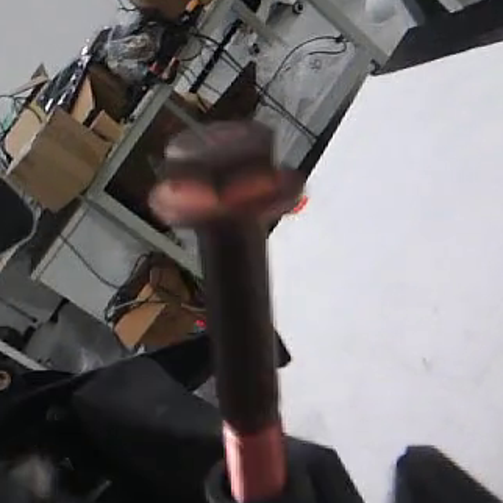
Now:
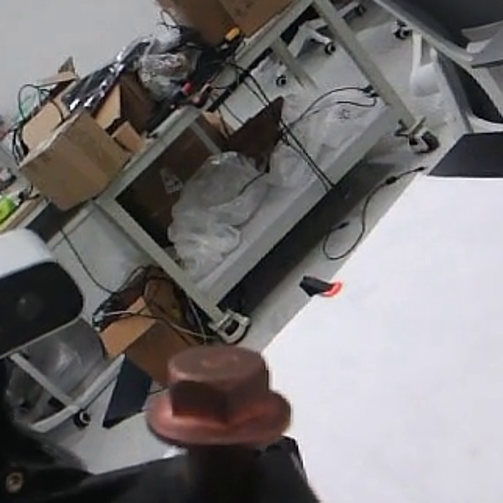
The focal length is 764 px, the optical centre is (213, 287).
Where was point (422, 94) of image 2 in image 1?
[379, 19]
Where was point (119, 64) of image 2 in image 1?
[85, 56]
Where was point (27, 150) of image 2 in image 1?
[11, 159]
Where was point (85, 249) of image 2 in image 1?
[86, 249]
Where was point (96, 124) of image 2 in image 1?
[72, 119]
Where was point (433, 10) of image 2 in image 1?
out of view
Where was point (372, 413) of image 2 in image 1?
[343, 299]
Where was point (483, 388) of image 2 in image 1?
[441, 247]
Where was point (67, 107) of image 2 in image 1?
[43, 109]
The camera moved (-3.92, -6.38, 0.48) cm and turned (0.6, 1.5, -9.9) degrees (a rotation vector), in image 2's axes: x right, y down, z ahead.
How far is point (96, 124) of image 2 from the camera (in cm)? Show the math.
In image 1: (72, 119)
Lens distortion: small
Without the rotation = (72, 119) rotated by (-0.6, -1.5, 9.9) degrees = (82, 103)
Disparity in y = 103 − 124 = -21 px
Pixels from centre = 103 − 287 = -184 px
Depth = (focal length × move down − pixels from centre × move ahead) ÷ disparity = (764 × (-6.38) − (-184) × 0.48) ÷ (-21) = (-4874.32 − (-88.32)) ÷ (-21) = -4786 ÷ (-21) = 227.9 cm
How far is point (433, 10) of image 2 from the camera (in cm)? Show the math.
In image 1: out of view, so can't triangulate
Depth ≈ 123.6 cm
